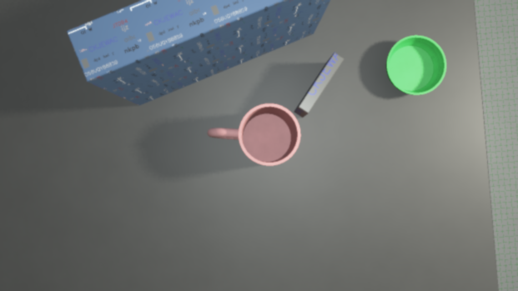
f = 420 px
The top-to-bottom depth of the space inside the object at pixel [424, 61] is 18 mm.
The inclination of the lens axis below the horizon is 88 degrees.
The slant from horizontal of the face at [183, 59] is 90 degrees.
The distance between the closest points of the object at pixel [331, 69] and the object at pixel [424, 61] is 57 mm.
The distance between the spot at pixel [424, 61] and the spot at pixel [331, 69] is 135 mm.
